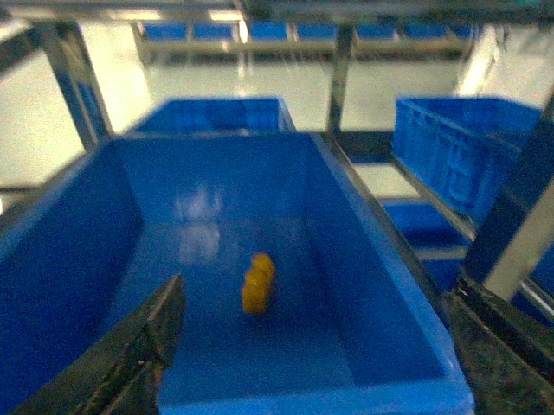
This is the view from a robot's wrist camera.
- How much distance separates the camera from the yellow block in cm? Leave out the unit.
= 44.0
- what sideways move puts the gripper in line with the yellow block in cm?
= left: 3.8
